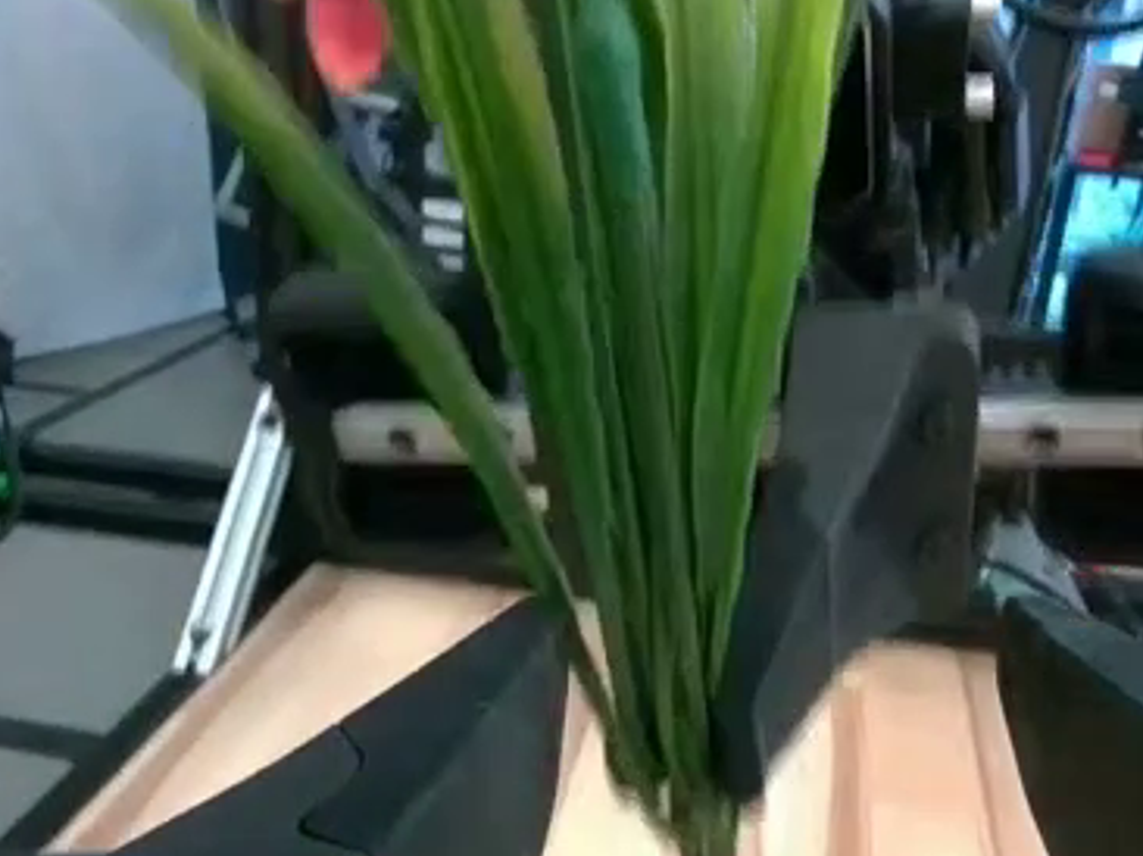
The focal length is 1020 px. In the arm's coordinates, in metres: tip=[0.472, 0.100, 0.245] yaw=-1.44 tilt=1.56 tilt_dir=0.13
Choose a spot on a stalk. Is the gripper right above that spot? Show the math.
Stalk: at (654, 548)
Where the gripper would land: below the picture
Offset right in the picture ≈ -0.018 m
Offset up in the picture ≈ 0.002 m
Picture right, in the arm's axes = (cos(yaw), sin(yaw)) = (cos(-1.44), sin(-1.44)) = (0.130, -0.991)
Picture up, in the arm's axes = (-sin(yaw), cos(yaw)) = (0.991, 0.130)
Move = offset right · picture right + offset up · picture up = -0.018 · (0.130, -0.991) + 0.002 · (0.991, 0.130) = (0.000, 0.018) m
Target = tip + move = (0.472, 0.100) + (0.000, 0.018) = (0.472, 0.118) m
Distance to move = √(0.000² + 0.018²) = 0.018 m
Lined up (within 0.02 m)? 0.018 < 0.02, so yes
